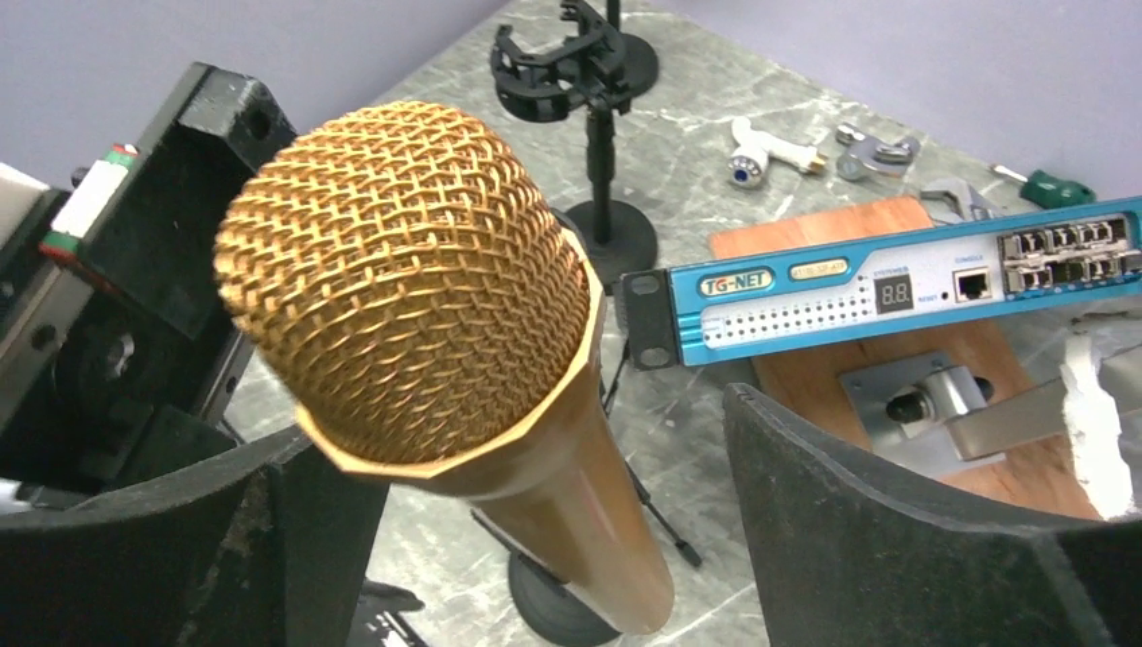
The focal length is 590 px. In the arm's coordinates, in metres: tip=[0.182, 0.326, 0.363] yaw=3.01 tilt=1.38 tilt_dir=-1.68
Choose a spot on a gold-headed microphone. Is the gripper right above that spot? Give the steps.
Gold-headed microphone: pixel (410, 283)
Going straight down, the gripper lands at: (559, 394)
Offset right in the image ≈ -0.007 m
Offset up in the image ≈ -0.020 m, after correcting for the viewing angle (in raw pixels, the point is above the landing spot)
Image right, in the arm's axes = (cos(yaw), sin(yaw)) = (cos(3.01), sin(3.01)) = (-0.991, 0.131)
Image up, in the arm's axes = (-sin(yaw), cos(yaw)) = (-0.131, -0.991)
Move = offset right · image right + offset up · image up = -0.007 · (-0.991, 0.131) + (-0.020) · (-0.131, -0.991) = (0.010, 0.019) m
Goal = tip + move = (0.182, 0.326) + (0.010, 0.019) = (0.192, 0.345) m
Distance to move = √(0.010² + 0.019²) = 0.021 m
Lined up (within 0.02 m)? 0.021 ≥ 0.02, so no
